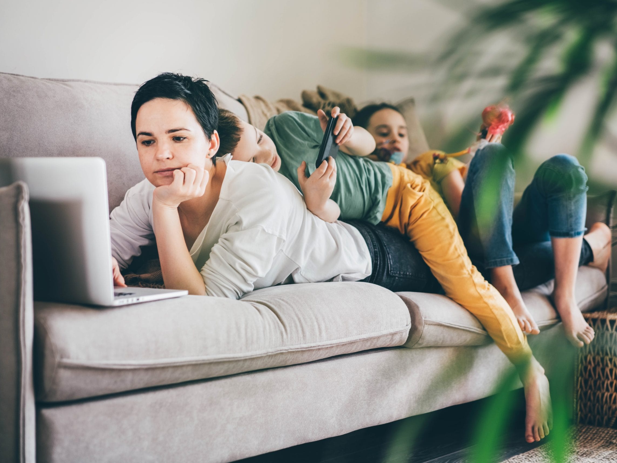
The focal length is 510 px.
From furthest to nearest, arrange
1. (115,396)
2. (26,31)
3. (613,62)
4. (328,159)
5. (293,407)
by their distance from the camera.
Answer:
(26,31) → (328,159) → (293,407) → (115,396) → (613,62)

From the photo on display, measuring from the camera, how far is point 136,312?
82 cm

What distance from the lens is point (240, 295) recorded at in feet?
3.65

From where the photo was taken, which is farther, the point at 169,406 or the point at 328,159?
the point at 328,159

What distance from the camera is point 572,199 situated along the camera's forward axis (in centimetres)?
135

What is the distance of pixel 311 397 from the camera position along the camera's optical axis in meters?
1.03

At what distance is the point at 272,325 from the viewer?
961mm

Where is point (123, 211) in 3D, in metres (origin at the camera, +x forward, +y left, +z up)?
(1.29, 0.46, 0.05)

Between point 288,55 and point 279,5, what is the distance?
240 mm

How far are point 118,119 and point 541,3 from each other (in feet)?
4.42

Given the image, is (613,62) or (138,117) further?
(138,117)

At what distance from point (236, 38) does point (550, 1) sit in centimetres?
216

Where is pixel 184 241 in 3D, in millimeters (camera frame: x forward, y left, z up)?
(1072, 260, -21)

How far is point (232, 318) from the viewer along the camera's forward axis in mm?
917

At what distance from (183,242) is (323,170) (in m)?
0.36

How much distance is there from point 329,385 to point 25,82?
106cm

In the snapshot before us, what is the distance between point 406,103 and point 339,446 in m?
1.33

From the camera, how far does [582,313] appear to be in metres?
1.52

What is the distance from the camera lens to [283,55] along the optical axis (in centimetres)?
238

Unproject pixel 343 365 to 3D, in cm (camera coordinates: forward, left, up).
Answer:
(108, -7, -29)

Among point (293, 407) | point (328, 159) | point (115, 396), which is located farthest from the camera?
point (328, 159)

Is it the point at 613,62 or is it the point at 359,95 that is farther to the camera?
the point at 359,95

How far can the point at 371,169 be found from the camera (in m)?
1.44
